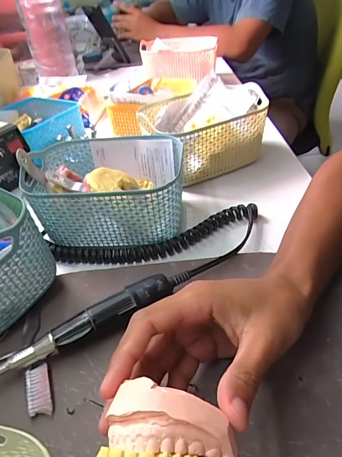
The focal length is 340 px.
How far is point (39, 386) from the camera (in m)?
0.254
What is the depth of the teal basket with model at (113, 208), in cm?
39.5
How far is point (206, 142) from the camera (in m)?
0.444
